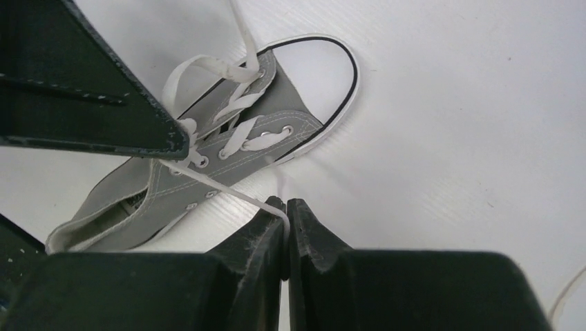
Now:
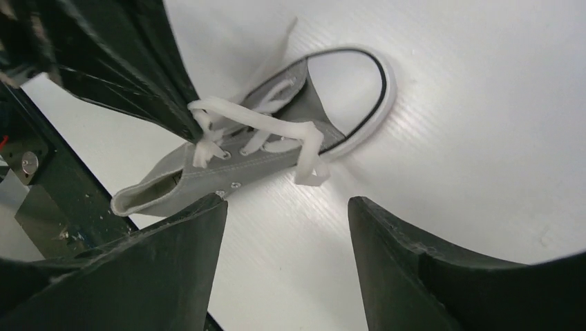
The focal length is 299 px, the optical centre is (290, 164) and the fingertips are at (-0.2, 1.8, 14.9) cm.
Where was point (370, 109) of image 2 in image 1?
[345, 95]
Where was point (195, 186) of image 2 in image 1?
[164, 204]
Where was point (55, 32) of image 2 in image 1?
out of view
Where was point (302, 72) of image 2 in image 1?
[270, 63]
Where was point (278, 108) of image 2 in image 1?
[252, 102]
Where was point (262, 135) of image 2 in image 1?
[242, 132]
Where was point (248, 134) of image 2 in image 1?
[222, 135]
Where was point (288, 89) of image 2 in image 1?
[258, 81]
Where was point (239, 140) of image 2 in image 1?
[214, 142]
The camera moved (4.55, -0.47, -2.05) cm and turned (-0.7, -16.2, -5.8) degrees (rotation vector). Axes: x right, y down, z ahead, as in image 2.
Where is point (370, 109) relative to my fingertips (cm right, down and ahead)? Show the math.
Match in image 1: (345, 95)
Lens distortion: small
Without the rotation = (345, 95) rotated by (0.7, 16.2, 5.8) degrees = (448, 95)
Parallax in x = 448 - 370 = 78 px
Pixels from centre = 448 - 290 = 158 px
Depth = (focal length × move right - pixels from centre × move ahead) / parallax = (299 × 4.55 - 158 × (-2.05)) / 78 = (1360.45 - (-323.9)) / 78 = 1684.35 / 78 = 21.6 cm
Right of the camera = (x - centre x) × depth / focal length = (370 - 290) × 21.6 / 299 = 5.8 cm
Down from the camera = (y - centre y) × depth / focal length = (109 - 164) × 21.6 / 299 = -4.0 cm
From the fingertips = (right, down, depth) - fingertips = (5.8, -4.0, 21.6) - (-0.2, 1.8, 14.9) = (6.0, -5.8, 6.7) cm
Between the fingers? no
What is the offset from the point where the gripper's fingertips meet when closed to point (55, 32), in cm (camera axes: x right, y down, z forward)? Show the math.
Match in image 1: out of view, so can't triangulate
Depth by eye ≈ 13.6 cm
Right of the camera = (x - centre x) × depth / focal length = (55 - 290) × 13.6 / 299 = -10.7 cm
Down from the camera = (y - centre y) × depth / focal length = (32 - 164) × 13.6 / 299 = -6.0 cm
From the fingertips = (right, down, depth) - fingertips = (-10.7, -6.0, 13.6) - (-0.2, 1.8, 14.9) = (-10.5, -7.8, -1.3) cm
Between the fingers? no
